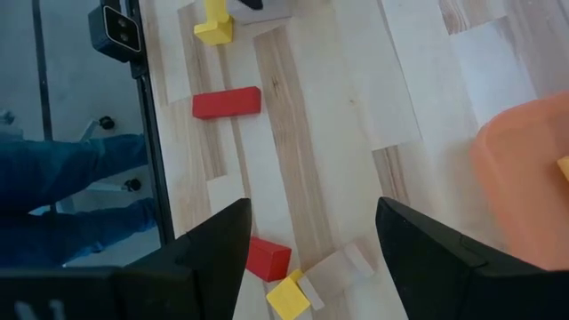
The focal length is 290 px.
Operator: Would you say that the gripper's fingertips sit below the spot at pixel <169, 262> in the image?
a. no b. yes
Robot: a
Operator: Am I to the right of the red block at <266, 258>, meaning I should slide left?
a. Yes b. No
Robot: a
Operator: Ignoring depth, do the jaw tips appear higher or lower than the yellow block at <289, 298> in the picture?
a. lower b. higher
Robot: b
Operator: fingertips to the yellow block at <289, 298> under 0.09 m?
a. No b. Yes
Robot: a
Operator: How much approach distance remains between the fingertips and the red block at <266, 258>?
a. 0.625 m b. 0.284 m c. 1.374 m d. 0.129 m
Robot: d
